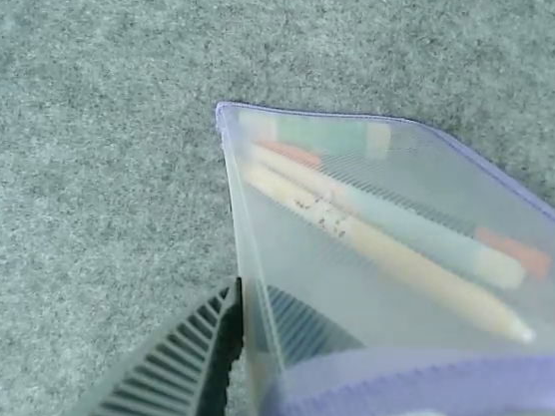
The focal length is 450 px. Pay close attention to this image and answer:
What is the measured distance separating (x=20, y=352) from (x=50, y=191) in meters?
0.09

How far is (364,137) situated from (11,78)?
200 millimetres

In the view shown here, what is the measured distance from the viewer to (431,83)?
0.28 m

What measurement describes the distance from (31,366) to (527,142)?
1.043 ft

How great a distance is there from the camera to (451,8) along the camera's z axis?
0.928 feet

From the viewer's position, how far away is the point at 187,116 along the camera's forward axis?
10.30 inches

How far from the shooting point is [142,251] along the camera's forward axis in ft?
0.83

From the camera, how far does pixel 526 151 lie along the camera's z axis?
0.28 meters

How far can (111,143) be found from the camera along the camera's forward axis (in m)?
0.26

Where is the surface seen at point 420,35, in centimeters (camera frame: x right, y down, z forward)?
(8.8, -10.6, 27.9)

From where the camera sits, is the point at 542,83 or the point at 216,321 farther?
the point at 542,83

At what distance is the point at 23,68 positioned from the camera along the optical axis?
0.835ft

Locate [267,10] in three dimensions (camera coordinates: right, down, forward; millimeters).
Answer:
(-6, -117, 271)

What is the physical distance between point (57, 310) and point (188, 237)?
3.17 inches

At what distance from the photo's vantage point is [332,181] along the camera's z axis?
0.23 metres

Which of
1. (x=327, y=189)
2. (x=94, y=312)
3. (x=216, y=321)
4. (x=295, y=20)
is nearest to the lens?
(x=216, y=321)

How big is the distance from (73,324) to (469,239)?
21.3 cm

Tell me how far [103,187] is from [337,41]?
0.530ft

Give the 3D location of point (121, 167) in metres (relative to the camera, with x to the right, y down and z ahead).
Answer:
(-0.088, -0.023, 0.256)

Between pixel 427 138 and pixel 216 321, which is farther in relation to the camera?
pixel 427 138

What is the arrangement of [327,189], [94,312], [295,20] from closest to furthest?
1. [327,189]
2. [94,312]
3. [295,20]

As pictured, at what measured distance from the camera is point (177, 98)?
0.26 metres

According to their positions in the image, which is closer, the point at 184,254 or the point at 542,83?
the point at 184,254
